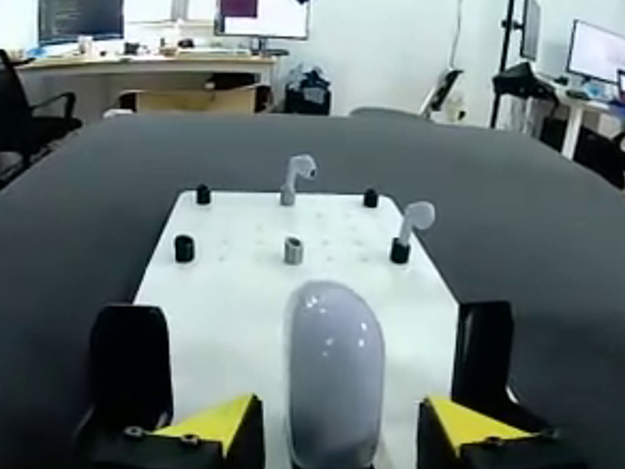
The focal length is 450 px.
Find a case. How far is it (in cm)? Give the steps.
Location: (337, 365)
Edge pixels: (287, 414), (382, 414)
Size in pixels = 382 - 287 = 95 px
Actual size ~ 2.2 cm
Distance = focal length * actual size / size in pixels = 450 * 2.2 / 95 = 10.4 cm
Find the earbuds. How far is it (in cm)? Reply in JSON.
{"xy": [414, 223], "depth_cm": 25.0}
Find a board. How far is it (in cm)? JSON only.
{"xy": [255, 320], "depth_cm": 19.8}
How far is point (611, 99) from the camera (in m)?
2.390
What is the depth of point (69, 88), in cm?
229.7
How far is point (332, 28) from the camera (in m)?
2.600
